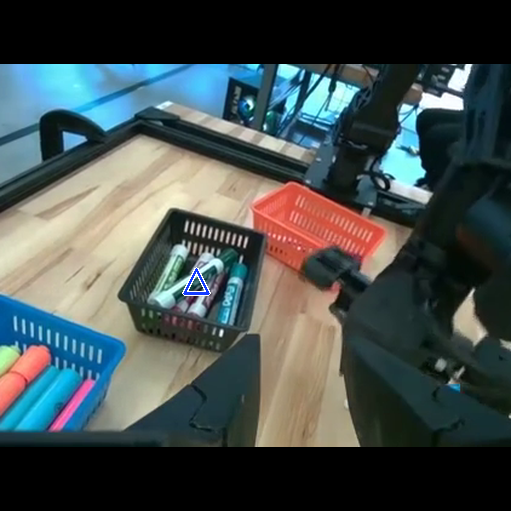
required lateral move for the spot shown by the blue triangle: left
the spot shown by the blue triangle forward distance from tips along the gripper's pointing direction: 27.3 centimeters
